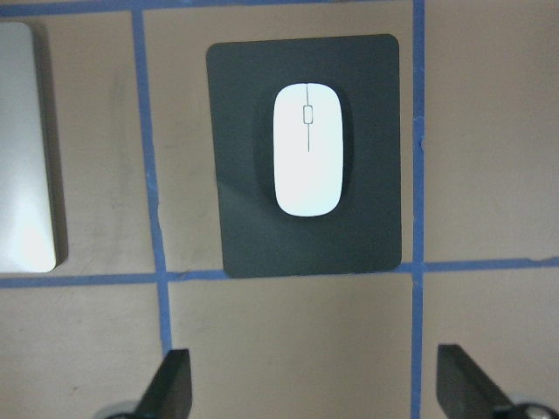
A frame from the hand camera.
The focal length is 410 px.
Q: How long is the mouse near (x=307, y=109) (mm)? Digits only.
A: 112
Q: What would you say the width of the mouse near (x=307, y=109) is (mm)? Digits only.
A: 57
